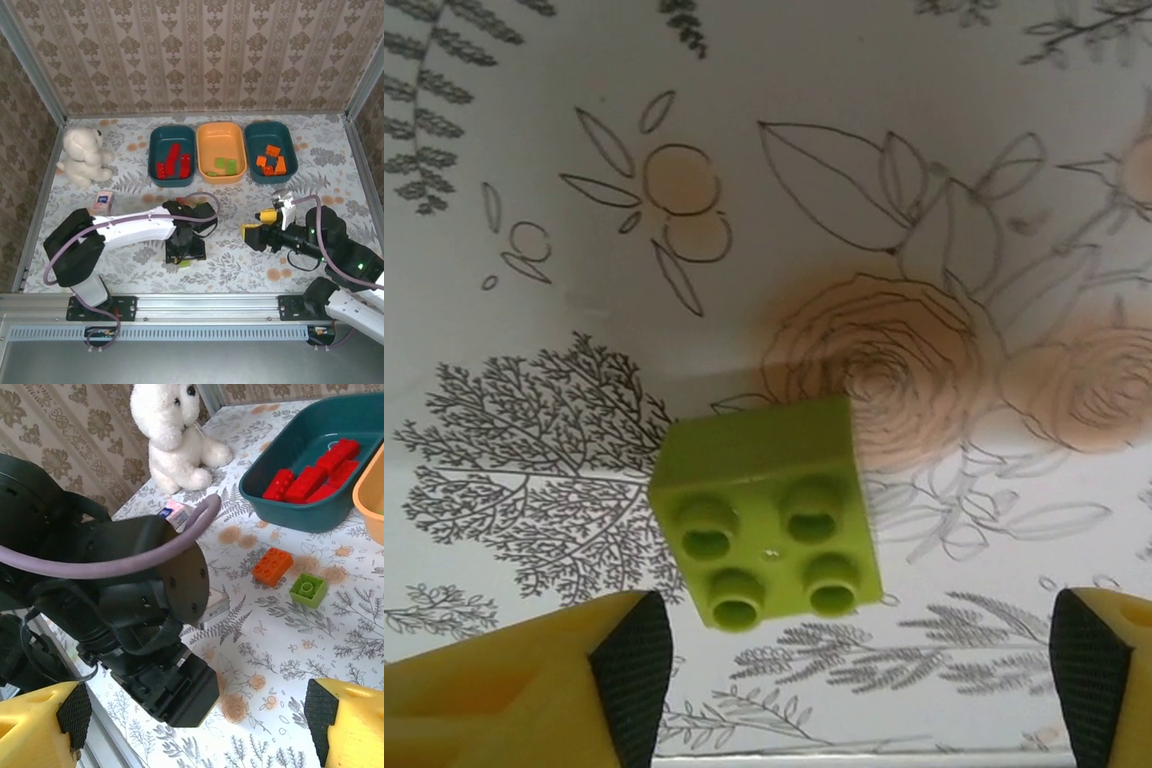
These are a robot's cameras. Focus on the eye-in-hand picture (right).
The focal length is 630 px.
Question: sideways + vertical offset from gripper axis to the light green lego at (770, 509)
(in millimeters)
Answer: left by 14, up by 14

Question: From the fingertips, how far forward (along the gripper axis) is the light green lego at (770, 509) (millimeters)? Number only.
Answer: 9

